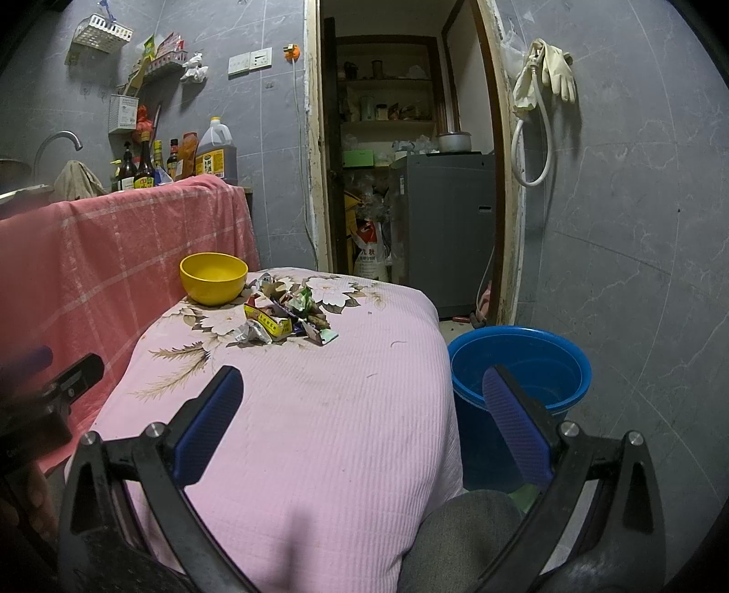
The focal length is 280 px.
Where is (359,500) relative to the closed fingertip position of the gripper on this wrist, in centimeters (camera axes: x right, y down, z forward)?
(-0.1, 11.8, 3.4)

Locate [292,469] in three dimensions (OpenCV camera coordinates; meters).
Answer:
(-0.053, 0.141, 0.183)

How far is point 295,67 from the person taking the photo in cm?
72.0

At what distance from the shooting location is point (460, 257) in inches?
51.36

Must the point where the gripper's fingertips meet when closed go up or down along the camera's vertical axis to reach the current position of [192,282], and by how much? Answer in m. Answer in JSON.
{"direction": "up", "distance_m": 0.050}

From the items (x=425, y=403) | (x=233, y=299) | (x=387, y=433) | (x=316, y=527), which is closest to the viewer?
(x=316, y=527)

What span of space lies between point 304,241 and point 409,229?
546 mm

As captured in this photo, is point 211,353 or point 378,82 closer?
point 211,353

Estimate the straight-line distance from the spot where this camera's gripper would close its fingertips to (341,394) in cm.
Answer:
16.1

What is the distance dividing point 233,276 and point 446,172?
104.8 cm

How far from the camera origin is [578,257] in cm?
67.9

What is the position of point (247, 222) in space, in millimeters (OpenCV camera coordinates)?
(-336, -201, 776)

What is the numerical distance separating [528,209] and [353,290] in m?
0.773

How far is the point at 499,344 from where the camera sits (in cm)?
51.4

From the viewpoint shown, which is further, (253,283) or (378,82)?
(378,82)

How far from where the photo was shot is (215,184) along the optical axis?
61.6cm

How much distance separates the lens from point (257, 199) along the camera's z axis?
2.876 ft

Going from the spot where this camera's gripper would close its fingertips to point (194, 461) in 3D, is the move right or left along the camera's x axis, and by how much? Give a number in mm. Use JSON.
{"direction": "left", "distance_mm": 51}

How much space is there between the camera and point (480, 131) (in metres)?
1.360

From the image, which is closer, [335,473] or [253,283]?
[335,473]

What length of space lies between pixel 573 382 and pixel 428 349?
0.944 ft

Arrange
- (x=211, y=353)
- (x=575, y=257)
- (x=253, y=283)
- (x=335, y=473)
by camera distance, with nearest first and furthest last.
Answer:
(x=335, y=473), (x=211, y=353), (x=253, y=283), (x=575, y=257)

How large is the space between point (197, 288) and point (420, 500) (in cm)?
45.2

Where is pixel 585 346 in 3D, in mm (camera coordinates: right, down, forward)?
(702, 176, 647)

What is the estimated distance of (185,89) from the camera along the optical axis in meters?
0.718

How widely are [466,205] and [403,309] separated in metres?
0.981

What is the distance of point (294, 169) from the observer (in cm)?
84.9
